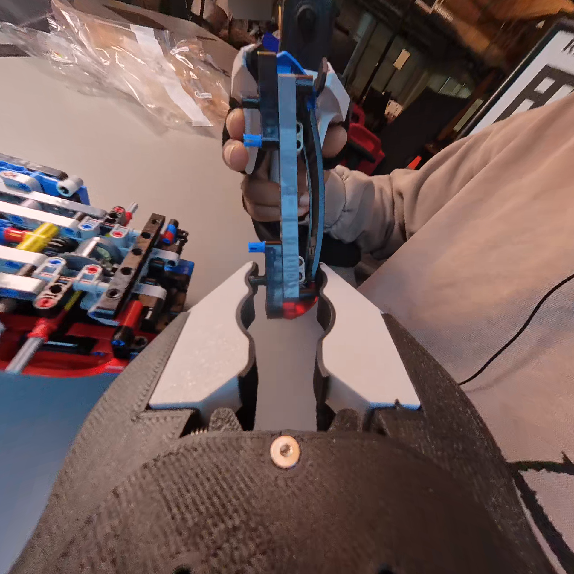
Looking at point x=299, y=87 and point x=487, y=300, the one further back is point x=487, y=300.
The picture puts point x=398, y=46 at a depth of 165.7 inches.
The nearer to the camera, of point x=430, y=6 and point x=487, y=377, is point x=487, y=377.
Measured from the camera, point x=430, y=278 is 9.7 inches away.
